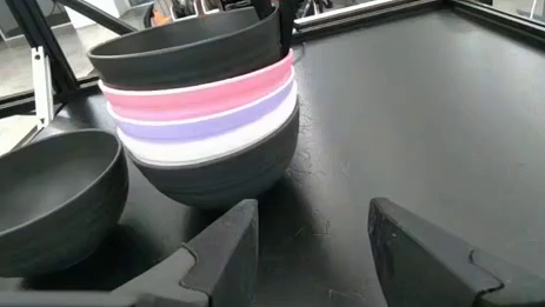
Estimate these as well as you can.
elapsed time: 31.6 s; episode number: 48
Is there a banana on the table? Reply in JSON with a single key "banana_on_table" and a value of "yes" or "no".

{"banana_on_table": "no"}

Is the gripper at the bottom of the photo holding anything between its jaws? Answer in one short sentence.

No, the gripper's jaws are open with nothing between them.

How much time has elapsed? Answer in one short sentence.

The elapsed time is 31.6 s.

From point <39, 91>, how far is the black bowl seen at <193, 52>?

About 57.5 cm

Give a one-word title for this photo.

Bowls

